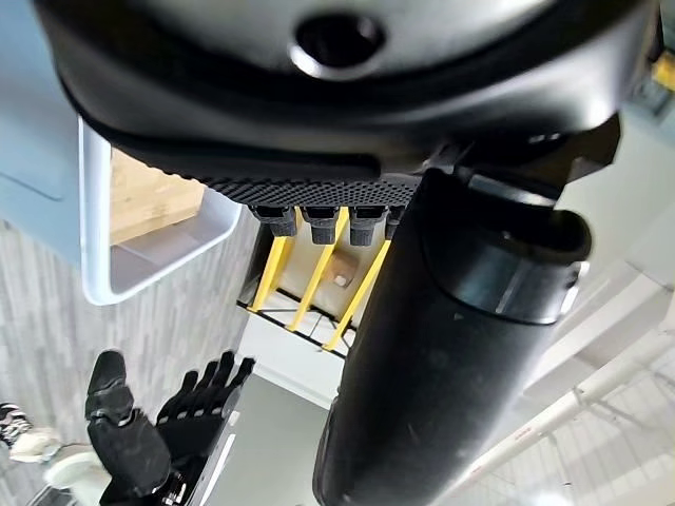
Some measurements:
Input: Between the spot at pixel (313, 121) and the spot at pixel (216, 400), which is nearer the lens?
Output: spot at pixel (313, 121)
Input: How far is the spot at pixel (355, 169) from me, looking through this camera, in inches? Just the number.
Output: 2.4
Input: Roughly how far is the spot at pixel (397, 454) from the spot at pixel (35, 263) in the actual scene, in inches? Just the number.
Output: 46.3
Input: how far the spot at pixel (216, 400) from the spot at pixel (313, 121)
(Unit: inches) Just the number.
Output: 14.2
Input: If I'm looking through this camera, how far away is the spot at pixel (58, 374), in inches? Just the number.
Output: 45.5
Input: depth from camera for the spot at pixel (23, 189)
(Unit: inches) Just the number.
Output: 17.5
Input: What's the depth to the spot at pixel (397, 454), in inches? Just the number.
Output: 3.3
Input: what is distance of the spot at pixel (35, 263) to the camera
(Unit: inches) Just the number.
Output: 34.2
